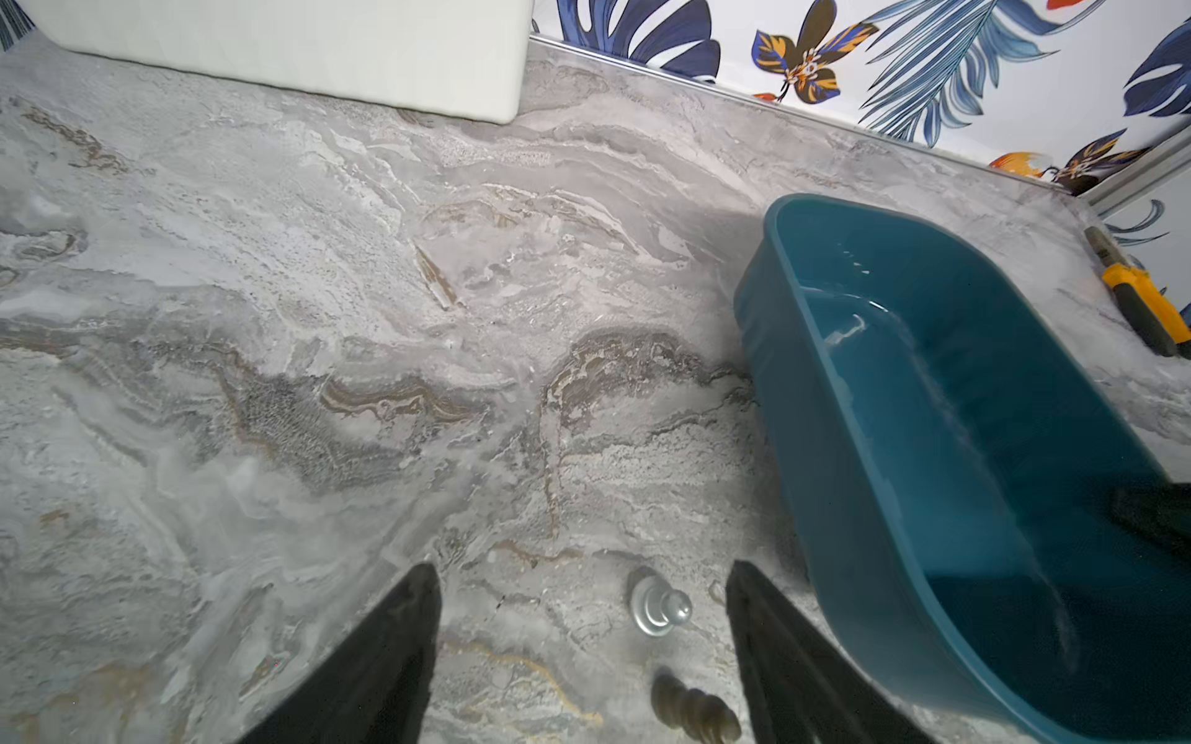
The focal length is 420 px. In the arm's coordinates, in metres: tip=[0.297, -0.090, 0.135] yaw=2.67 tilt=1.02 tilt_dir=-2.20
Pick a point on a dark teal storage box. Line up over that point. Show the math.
Dark teal storage box: pixel (953, 447)
Spot straight below the gripper: (520, 602)
Gap right in the image ≈ 0.265 m
Gap up in the image ≈ 0.082 m
Image right, in the arm's axes = (cos(yaw), sin(yaw)) = (cos(2.67), sin(2.67)) = (-0.891, 0.454)
Image up, in the arm's axes = (-sin(yaw), cos(yaw)) = (-0.454, -0.891)
Move = gap right · image right + gap up · image up = 0.265 · (-0.891, 0.454) + 0.082 · (-0.454, -0.891) = (-0.273, 0.047) m
New position = tip + move = (0.297, -0.090) + (-0.273, 0.047) = (0.024, -0.043) m
Length of the move = √((-0.273)² + 0.047²) = 0.277 m
Lined up to begin with (within 0.02 m)? 0.277 ≥ 0.02, so no
